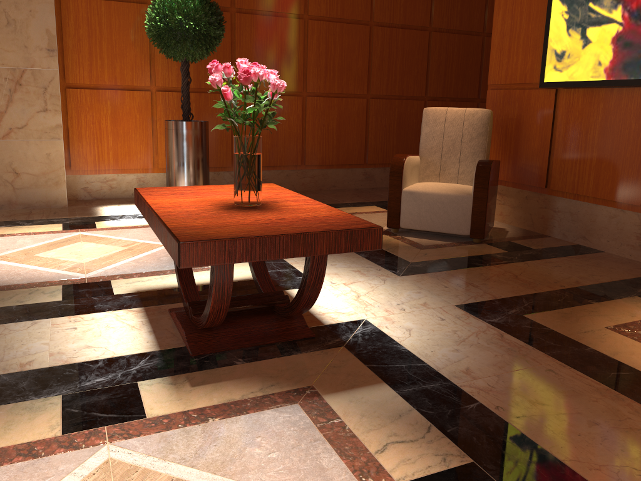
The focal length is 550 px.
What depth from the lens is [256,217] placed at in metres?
2.09

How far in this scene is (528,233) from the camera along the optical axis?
442 cm

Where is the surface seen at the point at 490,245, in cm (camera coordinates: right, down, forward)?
(122, 20, 398)

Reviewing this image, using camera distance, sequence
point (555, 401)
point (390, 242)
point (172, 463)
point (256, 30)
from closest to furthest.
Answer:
point (172, 463), point (555, 401), point (390, 242), point (256, 30)

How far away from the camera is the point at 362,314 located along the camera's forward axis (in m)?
2.60

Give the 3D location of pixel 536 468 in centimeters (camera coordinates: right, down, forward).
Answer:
(59, 68, 151)

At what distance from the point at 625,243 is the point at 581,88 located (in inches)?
44.5

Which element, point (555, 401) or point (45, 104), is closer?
point (555, 401)

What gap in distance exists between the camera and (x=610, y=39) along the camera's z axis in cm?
366

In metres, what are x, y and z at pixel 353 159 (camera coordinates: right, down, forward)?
(0.38, -0.69, 6.46)

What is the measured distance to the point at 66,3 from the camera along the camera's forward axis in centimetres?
496

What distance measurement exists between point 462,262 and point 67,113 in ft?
12.6

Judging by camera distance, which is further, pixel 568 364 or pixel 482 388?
pixel 568 364

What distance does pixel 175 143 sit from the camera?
490 cm

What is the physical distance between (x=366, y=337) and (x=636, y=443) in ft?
3.38

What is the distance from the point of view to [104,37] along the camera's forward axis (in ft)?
16.9

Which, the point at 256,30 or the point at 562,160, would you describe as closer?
the point at 562,160

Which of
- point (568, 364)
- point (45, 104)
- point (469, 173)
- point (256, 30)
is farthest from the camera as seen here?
point (256, 30)

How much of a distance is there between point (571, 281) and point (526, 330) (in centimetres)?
91

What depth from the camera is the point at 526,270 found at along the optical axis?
11.1 ft

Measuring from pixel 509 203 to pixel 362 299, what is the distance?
7.98 ft

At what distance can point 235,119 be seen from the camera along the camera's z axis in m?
2.20

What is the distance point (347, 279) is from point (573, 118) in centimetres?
219
